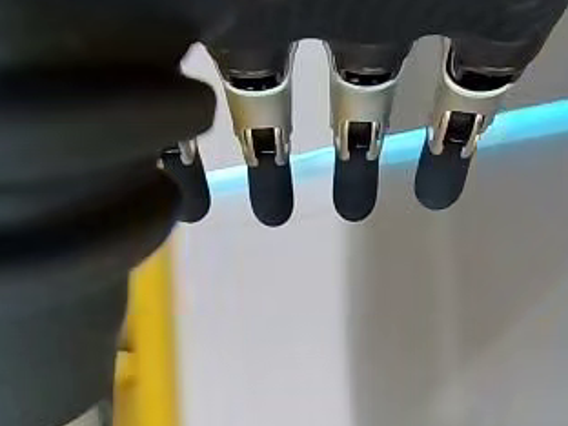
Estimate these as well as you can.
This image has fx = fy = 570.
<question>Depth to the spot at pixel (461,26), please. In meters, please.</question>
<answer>0.092 m.</answer>
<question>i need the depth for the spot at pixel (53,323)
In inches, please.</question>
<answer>Roughly 2.5 in.</answer>
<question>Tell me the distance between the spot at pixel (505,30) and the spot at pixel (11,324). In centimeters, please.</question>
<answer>Straight line: 8.1 cm.</answer>
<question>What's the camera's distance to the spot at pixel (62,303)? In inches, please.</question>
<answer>The camera is 2.5 in from the spot at pixel (62,303).</answer>
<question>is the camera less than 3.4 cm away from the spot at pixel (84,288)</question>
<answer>Nope</answer>
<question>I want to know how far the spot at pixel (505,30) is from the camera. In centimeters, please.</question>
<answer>9.4 cm.</answer>
